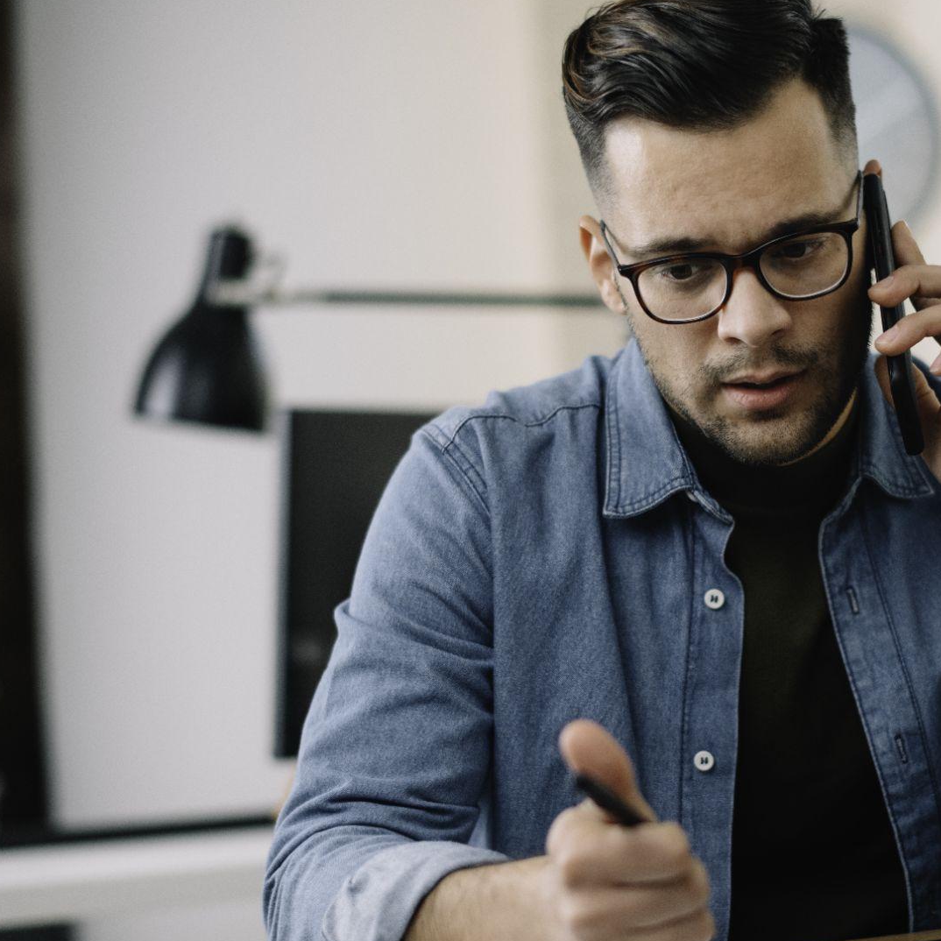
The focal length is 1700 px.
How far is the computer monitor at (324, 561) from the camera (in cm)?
190.1
